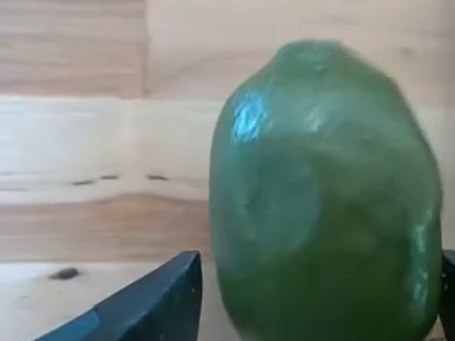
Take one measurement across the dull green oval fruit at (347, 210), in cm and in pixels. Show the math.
True size ≈ 4.5 cm
Endpoints: (211, 210), (440, 210)
Apparent size = 440 - 211 = 229 px
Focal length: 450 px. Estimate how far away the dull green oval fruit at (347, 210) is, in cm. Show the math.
Distance from the camera = focal length · true size / apparent size = 450 · 4.5 / 229 = 8.8 cm
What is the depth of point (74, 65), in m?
0.12
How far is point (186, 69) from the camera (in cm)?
12.1
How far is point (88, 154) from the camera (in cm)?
11.9
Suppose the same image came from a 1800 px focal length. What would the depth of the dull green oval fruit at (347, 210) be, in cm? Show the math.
Distance from the camera = focal length · true size / apparent size = 1800 · 4.5 / 229 = 35.4 cm
